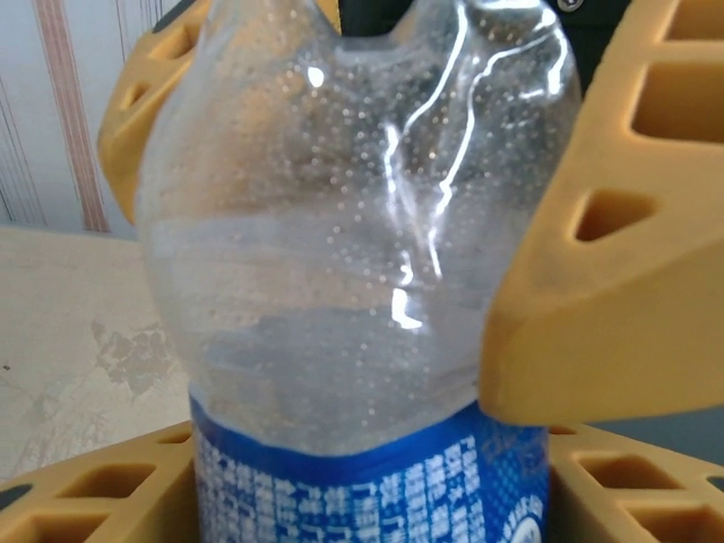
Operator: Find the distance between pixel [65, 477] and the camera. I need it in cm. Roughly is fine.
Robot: Maybe 7 cm.
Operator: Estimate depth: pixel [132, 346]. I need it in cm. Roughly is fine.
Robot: Depth: 49 cm.
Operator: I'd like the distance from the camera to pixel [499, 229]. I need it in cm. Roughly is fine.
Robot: The camera is 6 cm from pixel [499, 229].
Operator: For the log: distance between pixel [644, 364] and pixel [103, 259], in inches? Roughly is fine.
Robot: Roughly 26 in in a straight line.
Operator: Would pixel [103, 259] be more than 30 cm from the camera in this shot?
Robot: yes
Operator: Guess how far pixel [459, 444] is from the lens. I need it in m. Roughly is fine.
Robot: About 0.05 m.
